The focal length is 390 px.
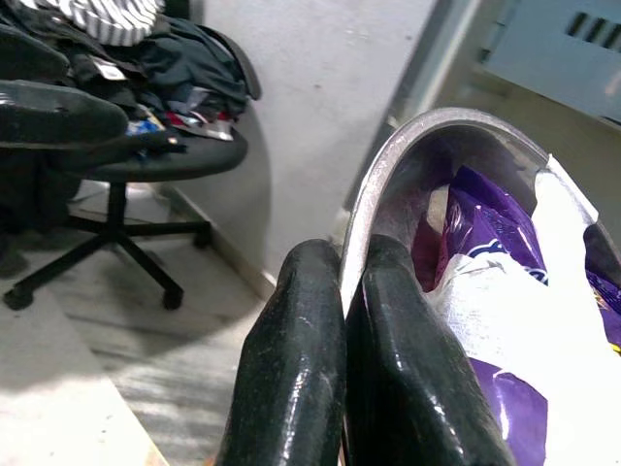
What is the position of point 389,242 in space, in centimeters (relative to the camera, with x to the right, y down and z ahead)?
(1.9, 0.4, 9.3)

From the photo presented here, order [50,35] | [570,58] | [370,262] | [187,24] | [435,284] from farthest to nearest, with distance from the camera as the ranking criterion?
[187,24]
[50,35]
[570,58]
[435,284]
[370,262]

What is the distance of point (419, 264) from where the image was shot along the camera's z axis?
0.426 feet

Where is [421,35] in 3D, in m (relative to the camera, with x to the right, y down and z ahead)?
(0.104, -0.179, 0.364)

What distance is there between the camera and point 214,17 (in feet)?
3.751

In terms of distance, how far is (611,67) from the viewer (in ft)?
1.149

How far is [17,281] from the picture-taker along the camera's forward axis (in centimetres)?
96.8

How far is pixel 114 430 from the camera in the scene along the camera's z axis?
78.8 cm

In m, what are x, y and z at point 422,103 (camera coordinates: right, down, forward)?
(0.111, -0.122, 0.384)

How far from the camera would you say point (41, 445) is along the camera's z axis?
730 mm

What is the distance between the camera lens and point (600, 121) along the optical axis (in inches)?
14.71

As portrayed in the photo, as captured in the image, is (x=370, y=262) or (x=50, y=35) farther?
(x=50, y=35)

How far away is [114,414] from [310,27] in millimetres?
973

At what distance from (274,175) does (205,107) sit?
0.264 meters

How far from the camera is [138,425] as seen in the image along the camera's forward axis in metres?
0.810

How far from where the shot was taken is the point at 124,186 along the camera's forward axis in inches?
41.85

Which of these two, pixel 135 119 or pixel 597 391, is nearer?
pixel 597 391

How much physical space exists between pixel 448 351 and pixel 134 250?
3.726 feet

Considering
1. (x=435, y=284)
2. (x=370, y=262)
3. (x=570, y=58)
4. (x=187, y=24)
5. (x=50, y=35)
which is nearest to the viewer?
(x=370, y=262)

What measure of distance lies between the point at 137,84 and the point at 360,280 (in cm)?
90.6

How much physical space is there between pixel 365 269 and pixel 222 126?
3.123 feet

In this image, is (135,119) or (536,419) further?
(135,119)

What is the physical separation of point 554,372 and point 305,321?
0.241 feet
